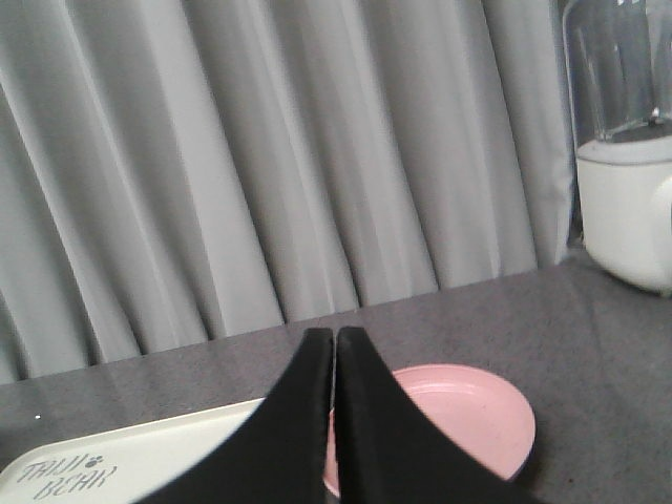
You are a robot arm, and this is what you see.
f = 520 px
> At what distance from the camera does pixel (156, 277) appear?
0.838 metres
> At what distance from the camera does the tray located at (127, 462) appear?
0.579 metres
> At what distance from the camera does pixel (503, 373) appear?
0.571 metres
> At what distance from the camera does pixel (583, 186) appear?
0.710 metres
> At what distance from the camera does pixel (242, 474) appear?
0.064 metres
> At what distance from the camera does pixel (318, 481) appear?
0.062 metres
